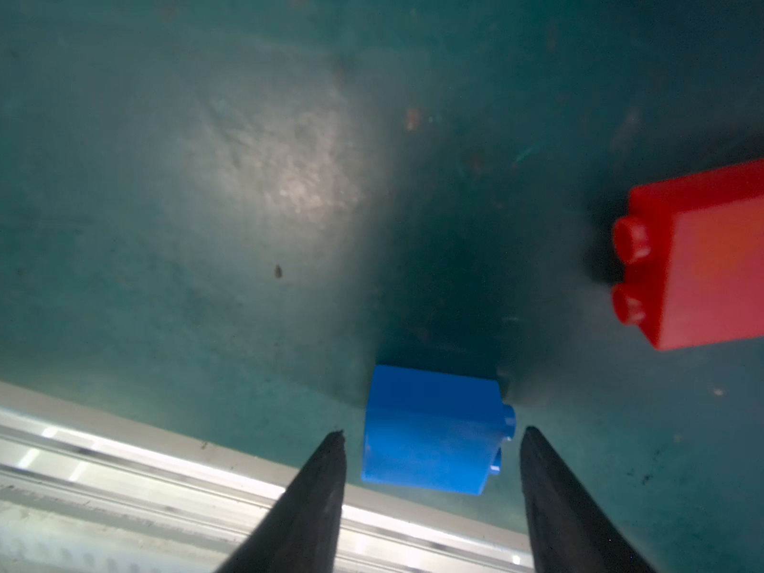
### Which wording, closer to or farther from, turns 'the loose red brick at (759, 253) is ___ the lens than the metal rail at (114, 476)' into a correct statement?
closer to

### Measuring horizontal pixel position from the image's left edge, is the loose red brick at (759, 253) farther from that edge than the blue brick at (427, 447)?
yes

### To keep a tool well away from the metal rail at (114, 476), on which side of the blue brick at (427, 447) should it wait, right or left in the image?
right

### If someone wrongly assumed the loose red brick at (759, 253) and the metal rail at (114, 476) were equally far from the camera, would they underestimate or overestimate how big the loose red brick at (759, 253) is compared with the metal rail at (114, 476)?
overestimate

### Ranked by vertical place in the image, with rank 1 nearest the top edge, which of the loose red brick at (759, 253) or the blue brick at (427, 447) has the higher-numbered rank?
the blue brick

